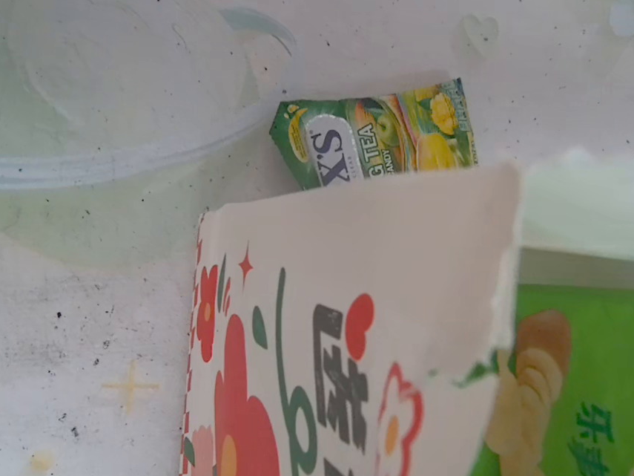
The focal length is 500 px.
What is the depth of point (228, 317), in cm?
18.6
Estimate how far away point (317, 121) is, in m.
0.346
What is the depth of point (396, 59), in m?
0.393
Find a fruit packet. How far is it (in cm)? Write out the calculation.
Location: (343, 142)
Edges: (278, 147), (469, 122)
Span in the image = √((469 - 278)² + (147 - 122)²) = 193 px
Physical span ≈ 14.5 cm
Depth = focal length × physical span / span in the image = 500 × 14.5 / 193 = 37.6 cm
